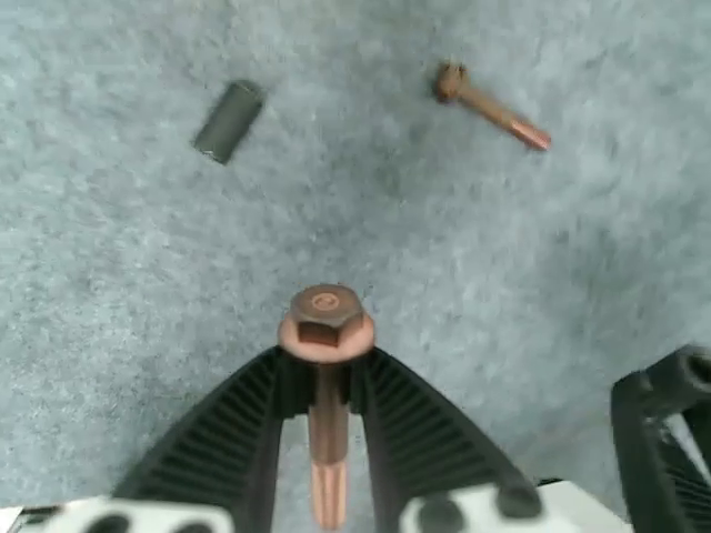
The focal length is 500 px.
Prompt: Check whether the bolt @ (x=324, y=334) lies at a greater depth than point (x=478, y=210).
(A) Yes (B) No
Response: B

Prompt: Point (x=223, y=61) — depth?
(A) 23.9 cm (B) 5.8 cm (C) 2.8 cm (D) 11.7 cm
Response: A

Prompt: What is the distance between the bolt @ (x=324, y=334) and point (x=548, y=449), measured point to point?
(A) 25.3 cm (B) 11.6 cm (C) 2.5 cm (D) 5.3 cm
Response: A

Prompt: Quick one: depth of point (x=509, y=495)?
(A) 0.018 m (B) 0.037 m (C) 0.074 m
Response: C

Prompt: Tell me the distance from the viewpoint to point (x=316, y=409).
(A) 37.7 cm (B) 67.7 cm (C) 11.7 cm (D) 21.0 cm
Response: C

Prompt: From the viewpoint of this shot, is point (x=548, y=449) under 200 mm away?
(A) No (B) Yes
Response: A

